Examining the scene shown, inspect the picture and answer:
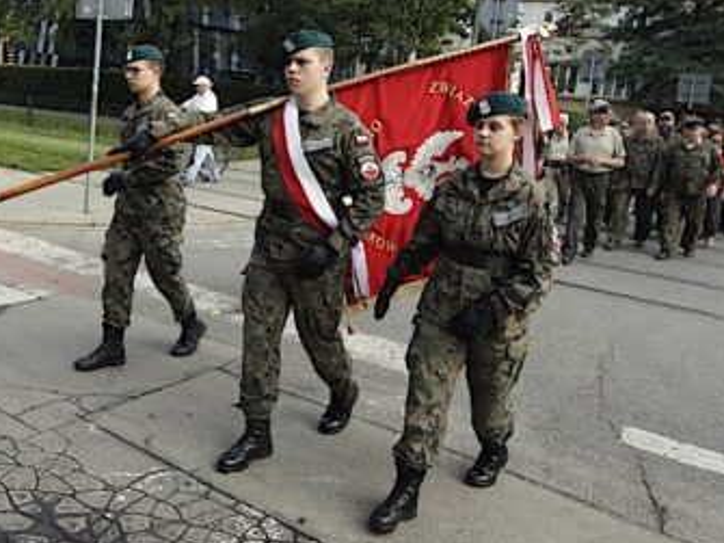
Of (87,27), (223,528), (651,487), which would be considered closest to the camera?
(223,528)

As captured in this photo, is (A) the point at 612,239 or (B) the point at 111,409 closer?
(B) the point at 111,409

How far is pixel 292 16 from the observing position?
24692 mm

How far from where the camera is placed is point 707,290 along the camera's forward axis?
9569mm

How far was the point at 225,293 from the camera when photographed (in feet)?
23.8

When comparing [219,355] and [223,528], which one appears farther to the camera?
[219,355]

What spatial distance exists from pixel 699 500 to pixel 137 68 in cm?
373

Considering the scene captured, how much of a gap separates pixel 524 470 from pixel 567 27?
76.0 feet

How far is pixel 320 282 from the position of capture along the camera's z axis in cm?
390

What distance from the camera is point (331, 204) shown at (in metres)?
3.80

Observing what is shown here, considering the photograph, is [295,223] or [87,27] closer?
[295,223]

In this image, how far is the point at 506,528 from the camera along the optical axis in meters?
3.66

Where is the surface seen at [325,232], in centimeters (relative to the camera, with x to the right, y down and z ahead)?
(-17, -17, 376)

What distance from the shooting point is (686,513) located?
4037mm

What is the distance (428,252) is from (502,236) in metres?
0.37

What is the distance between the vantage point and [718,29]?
30.3 meters

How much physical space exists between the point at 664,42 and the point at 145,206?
100ft

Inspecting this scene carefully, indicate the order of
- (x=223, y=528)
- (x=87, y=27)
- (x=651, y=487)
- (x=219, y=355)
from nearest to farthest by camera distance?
(x=223, y=528) < (x=651, y=487) < (x=219, y=355) < (x=87, y=27)

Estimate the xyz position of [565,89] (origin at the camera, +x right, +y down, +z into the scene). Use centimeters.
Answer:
(1332, -1218, 5837)

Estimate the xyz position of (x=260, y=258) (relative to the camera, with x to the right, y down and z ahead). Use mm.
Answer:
(-479, -61, 3918)

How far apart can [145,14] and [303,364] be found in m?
22.7

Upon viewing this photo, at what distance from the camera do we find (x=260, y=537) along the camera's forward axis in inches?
130

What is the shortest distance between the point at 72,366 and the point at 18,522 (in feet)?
6.10
